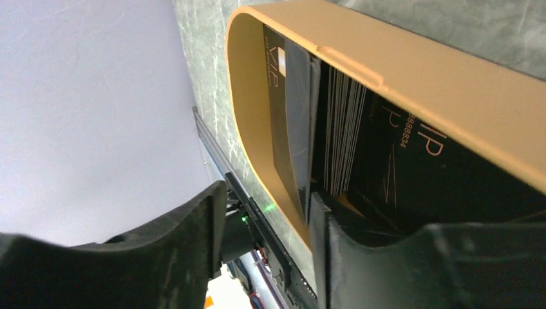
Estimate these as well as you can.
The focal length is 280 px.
Query: Depth reading at point x=317, y=153 (m)? No need to be exact. Number only.
Result: 0.13
Query: Measure how far the card at x=292, y=122 and the tray wall at x=248, y=122 are from each other. Measure in m. No need to be exact. Number only.
Result: 0.06
Query: From this vantage point, how far off is point x=264, y=291 (m)? No need to be exact. Number only.
Result: 0.58
Query: From point x=317, y=153, how far is point x=232, y=183 (m)? No need to be exact. Number only.
Result: 0.34
Query: For this image, is the camera closer to the tray wall at x=248, y=122 or not, when compared with the card at x=292, y=122?
Result: Nope.
Query: How far does point x=395, y=110 lie from the point of view of this shot (m)? No need to be exact. Number only.
Result: 0.11
Query: For my depth test, please say which of point x=232, y=183 and point x=161, y=116 is the farther object.
Result: point x=161, y=116
